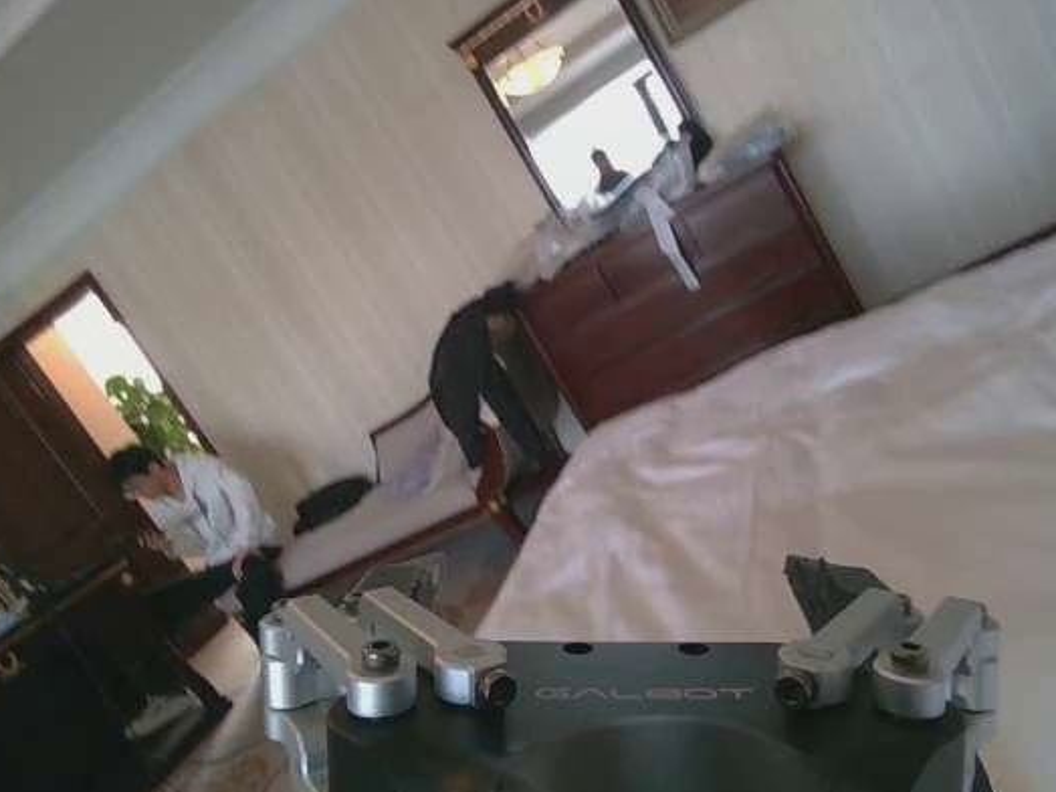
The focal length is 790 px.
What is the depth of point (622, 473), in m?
1.32
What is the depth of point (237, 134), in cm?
368.2
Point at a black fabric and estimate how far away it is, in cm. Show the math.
Position in the image: (330, 502)
Endpoints: (298, 518), (370, 482)
Size in the image = √((370 - 298)² + (518 - 482)²) = 80 px
Physical size ≈ 40.5 cm
Distance from the camera = focal length · physical size / size in the image = 790 · 40.5 / 80 = 399.9 cm
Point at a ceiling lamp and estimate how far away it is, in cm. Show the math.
Position in the image: (536, 71)
Endpoints: (503, 94), (564, 53)
Size in the image = √((564 - 503)² + (94 - 53)²) = 73 px
Physical size ≈ 29.6 cm
Distance from the camera = focal length · physical size / size in the image = 790 · 29.6 / 73 = 320.3 cm
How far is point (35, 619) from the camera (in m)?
2.90
